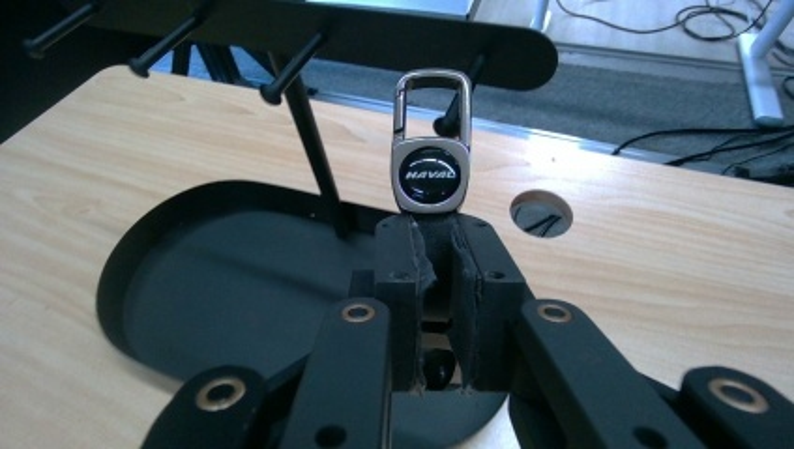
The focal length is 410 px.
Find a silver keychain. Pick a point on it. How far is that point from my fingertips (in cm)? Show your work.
Where the fingertips would meet: at (428, 247), depth ≈ 11.2 cm
Silver keychain: at (431, 165), depth ≈ 11.5 cm
Forward = object depth − fingertip depth = 11.5 − 11.2 = 0.3 cm
Right of the fingertips ≈ 0.1 cm
Down from the fingertips ≈ -2.3 cm
Straight-line distance = √(forward² + right² + down²) = √(0.3² + 0.1² + (-2.3)²) = 2.3 cm
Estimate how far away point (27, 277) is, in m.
0.33
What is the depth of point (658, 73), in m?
1.50
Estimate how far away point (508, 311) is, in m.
0.08
